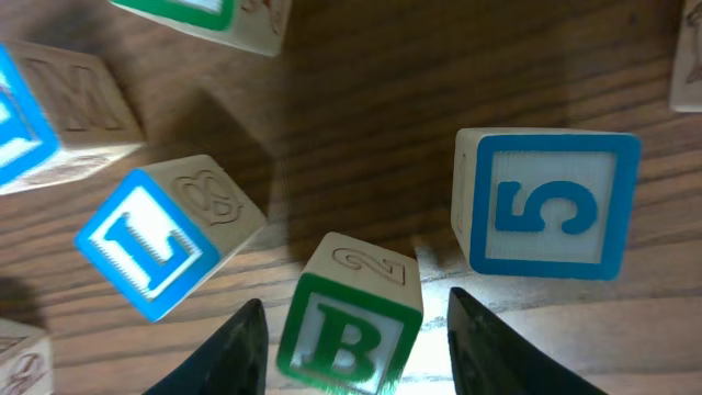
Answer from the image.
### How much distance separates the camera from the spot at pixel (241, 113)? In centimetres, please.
10.9

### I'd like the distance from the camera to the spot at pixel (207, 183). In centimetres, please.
10.1

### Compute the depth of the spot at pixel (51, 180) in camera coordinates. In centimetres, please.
10.3

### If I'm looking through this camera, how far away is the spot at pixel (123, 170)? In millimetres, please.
119

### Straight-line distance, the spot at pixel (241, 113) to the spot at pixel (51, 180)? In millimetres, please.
59

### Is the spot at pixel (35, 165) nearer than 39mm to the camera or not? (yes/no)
No.

